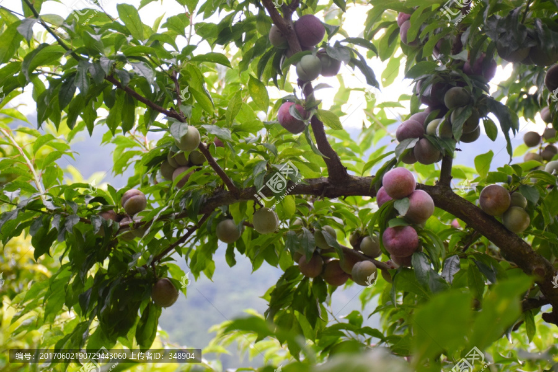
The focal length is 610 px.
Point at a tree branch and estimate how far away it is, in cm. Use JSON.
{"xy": [181, 239], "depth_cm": 92.1}
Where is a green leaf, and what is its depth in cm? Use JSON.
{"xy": [147, 326], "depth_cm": 97.3}
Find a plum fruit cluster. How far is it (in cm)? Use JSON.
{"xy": [413, 213], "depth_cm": 76.8}
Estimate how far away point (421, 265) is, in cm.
74.6
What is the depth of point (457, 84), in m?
0.840
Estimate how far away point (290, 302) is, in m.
0.990
